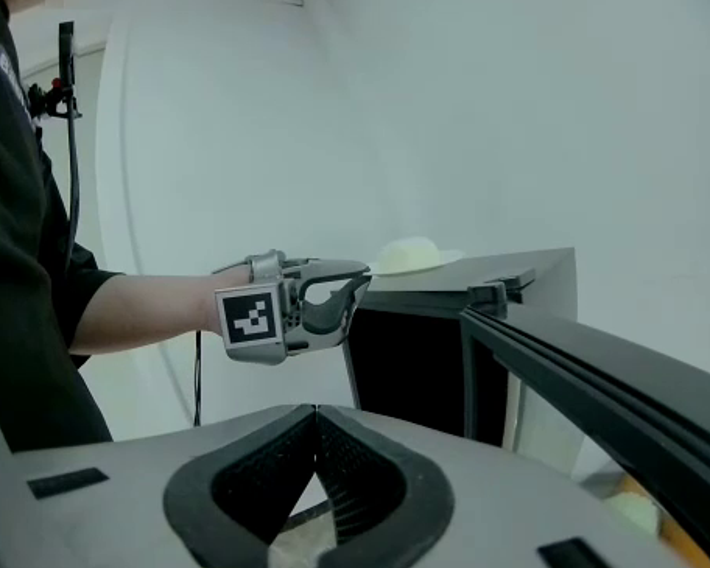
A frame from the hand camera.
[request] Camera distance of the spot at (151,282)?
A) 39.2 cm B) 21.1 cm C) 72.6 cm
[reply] B
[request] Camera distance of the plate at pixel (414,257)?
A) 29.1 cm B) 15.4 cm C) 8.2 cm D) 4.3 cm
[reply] A
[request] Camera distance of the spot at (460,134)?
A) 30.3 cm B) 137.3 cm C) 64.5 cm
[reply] C
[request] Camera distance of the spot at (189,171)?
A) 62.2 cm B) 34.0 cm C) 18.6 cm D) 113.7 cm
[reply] A
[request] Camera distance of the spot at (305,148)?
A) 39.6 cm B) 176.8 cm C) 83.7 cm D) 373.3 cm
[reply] C
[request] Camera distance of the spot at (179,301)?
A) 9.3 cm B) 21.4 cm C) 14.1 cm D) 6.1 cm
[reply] B
